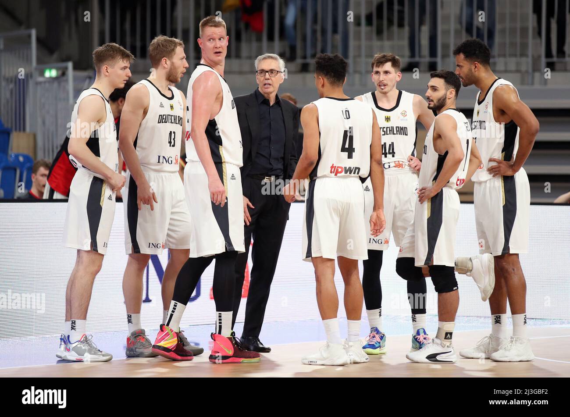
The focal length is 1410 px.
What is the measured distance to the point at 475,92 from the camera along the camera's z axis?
21.2 m

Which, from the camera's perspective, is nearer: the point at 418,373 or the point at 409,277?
the point at 418,373

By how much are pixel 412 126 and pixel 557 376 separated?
3299 millimetres

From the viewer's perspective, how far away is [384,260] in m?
14.3

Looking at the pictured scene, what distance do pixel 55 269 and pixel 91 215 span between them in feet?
7.13

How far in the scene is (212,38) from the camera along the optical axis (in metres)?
8.98

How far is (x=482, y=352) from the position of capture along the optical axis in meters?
9.74

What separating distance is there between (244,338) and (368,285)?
1031 mm

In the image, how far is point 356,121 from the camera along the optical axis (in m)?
9.03

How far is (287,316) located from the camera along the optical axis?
13.6m

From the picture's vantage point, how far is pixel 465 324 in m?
13.3

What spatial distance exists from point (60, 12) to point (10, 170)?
7442 millimetres

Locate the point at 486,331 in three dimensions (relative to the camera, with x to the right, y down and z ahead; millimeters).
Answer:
(1752, 1065, 12227)

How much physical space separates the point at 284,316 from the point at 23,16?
47.6 ft

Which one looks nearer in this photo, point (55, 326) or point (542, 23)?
point (55, 326)

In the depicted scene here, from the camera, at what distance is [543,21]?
21.1 m

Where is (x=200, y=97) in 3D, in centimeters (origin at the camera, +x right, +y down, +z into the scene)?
(-52, -68, 867)

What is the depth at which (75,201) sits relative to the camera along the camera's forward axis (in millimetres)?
9289

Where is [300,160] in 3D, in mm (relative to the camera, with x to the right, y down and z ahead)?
(99, -304, 8961)

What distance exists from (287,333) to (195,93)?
12.5ft
